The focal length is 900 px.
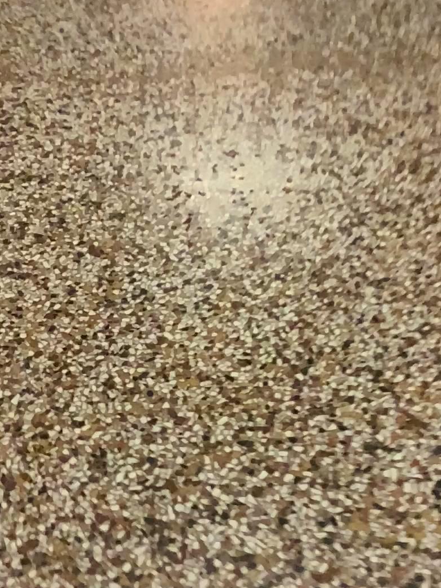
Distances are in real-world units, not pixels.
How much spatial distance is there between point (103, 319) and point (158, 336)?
0.12m

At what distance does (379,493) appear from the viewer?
1.38 m

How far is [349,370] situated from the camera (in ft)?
5.18

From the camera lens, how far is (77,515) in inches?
54.2

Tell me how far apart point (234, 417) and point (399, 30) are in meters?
1.50

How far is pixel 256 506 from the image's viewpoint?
138 centimetres

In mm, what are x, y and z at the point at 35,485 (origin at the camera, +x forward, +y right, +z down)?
(1422, -294, 304)

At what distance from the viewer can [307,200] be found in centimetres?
197

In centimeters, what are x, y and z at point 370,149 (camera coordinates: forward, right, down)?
(211, 35, -34)

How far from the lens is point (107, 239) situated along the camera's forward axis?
6.21ft

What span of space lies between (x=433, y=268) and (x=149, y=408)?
0.64 metres

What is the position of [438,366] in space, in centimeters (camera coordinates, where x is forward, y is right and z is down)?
(158, 38, 13)

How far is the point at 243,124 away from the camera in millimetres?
2217

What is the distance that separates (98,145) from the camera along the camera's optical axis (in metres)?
2.16

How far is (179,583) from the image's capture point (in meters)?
1.28

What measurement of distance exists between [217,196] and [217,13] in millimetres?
941
